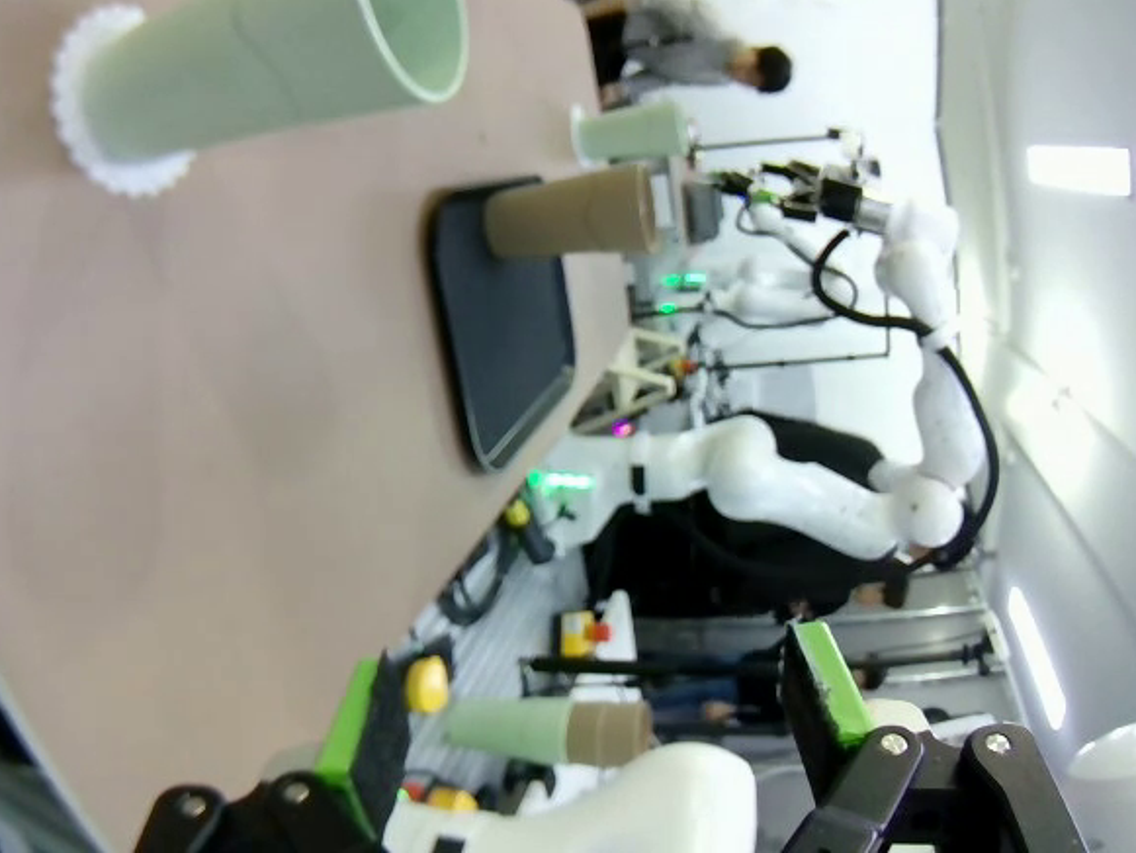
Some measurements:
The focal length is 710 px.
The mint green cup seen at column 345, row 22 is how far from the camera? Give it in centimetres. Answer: 19.9 centimetres
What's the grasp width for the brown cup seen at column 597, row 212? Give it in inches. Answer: 2.4 inches
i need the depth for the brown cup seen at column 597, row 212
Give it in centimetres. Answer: 55.7 centimetres
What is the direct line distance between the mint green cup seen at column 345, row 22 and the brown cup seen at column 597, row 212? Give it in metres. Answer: 0.378 metres
